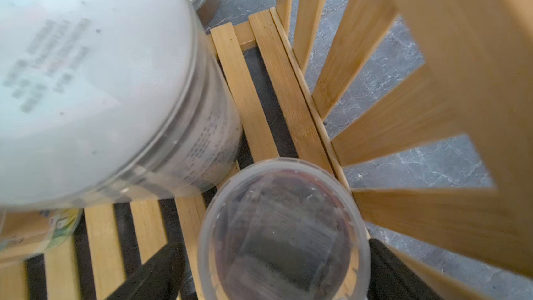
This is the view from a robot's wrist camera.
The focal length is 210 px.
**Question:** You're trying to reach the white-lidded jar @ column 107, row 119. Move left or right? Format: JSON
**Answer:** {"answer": "left"}

